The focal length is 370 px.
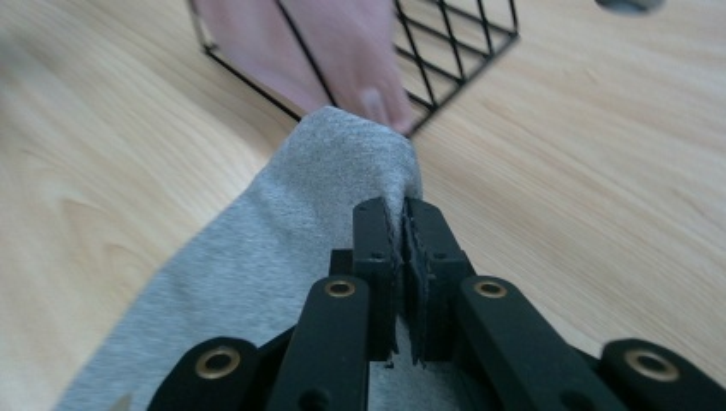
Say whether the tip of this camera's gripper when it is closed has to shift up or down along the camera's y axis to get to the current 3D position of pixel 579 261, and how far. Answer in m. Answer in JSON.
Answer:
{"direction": "down", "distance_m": 0.022}

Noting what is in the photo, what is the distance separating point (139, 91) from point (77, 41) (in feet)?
0.375

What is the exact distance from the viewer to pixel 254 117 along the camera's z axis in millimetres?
263

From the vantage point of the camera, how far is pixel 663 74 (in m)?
0.240

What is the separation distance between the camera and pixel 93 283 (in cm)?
21.3

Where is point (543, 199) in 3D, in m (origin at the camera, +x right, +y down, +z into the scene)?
(0.101, -0.003, 0.206)

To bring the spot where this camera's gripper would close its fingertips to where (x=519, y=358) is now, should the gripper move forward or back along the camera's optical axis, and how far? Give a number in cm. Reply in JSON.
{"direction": "back", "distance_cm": 6.0}

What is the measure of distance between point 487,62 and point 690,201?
147mm

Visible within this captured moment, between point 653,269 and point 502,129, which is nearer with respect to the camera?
point 653,269

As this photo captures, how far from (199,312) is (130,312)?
1.56 inches

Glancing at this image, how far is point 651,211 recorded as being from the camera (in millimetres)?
196

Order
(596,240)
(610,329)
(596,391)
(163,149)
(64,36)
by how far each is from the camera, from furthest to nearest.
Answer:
(64,36)
(163,149)
(596,240)
(610,329)
(596,391)

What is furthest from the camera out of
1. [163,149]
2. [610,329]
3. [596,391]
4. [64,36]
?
[64,36]

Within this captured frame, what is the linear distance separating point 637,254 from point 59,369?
0.302 m

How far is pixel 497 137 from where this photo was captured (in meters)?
0.230

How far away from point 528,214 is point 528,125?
64mm

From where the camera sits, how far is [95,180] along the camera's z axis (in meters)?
0.252

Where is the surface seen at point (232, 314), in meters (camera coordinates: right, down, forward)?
(-0.066, 0.055, 0.188)

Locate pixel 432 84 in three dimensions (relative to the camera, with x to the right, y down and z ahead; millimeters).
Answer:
(49, -84, 258)

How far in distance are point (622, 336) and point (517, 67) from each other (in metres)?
0.180

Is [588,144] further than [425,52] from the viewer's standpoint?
No

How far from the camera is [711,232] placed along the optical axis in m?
0.187

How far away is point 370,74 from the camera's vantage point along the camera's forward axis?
0.631ft

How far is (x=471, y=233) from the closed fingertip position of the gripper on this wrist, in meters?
0.103

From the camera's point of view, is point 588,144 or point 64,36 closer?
point 588,144

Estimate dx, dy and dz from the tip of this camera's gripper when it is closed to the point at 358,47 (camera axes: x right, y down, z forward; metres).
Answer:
(-0.011, -0.084, 0.068)

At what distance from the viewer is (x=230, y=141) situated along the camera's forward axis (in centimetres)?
25.5
